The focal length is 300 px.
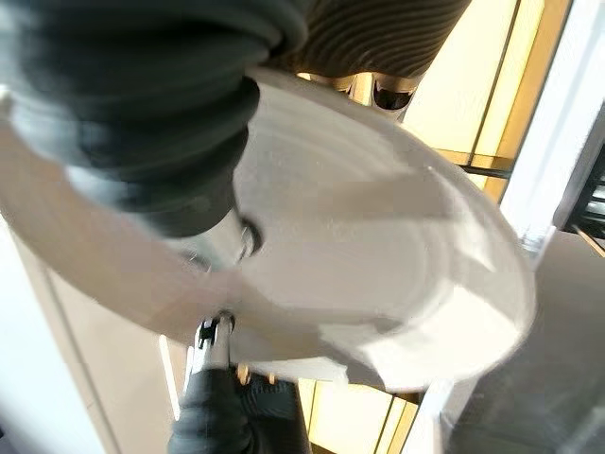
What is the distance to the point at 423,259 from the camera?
0.137 metres

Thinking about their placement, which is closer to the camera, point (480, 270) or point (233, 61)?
point (233, 61)

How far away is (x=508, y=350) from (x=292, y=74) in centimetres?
14.5

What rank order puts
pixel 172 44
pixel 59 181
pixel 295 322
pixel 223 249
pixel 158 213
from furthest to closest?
1. pixel 295 322
2. pixel 59 181
3. pixel 223 249
4. pixel 158 213
5. pixel 172 44

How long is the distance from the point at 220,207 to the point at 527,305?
0.398 feet

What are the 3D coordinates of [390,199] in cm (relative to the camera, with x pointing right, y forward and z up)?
(4.1, 11.9, 1.7)

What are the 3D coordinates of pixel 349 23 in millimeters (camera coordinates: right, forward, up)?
(16, 78, 57)

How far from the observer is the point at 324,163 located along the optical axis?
11.4 centimetres

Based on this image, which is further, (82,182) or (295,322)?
(295,322)

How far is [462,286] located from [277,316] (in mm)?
116

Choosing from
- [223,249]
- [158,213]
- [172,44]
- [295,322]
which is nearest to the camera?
[172,44]

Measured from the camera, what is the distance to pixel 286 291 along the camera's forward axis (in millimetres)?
193

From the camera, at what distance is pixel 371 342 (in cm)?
18.7

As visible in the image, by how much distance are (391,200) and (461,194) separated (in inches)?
1.03

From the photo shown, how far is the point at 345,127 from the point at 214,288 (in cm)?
14.4

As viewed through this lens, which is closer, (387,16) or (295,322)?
(387,16)

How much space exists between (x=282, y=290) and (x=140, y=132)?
5.98 inches

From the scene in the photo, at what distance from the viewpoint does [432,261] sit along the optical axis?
0.135 meters

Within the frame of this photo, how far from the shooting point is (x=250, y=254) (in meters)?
0.164

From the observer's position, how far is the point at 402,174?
0.342 feet

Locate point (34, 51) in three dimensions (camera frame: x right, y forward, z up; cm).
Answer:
(-3.5, 4.1, 2.7)

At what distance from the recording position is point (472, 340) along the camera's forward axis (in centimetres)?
14.4

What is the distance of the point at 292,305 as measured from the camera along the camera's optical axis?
19.8 centimetres
